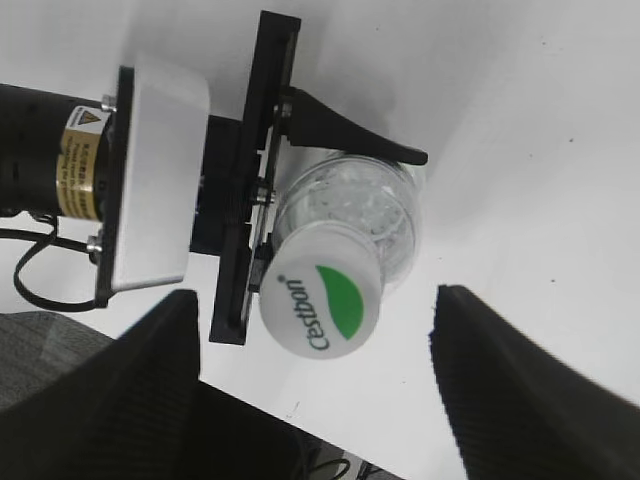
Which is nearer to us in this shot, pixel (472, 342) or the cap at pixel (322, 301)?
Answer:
pixel (472, 342)
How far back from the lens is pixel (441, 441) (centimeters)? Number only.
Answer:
32.9
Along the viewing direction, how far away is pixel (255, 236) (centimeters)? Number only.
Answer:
24.8
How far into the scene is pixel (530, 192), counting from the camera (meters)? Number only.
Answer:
0.285
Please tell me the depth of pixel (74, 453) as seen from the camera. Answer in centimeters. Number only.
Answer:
6.2
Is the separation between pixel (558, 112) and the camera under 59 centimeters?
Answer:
yes
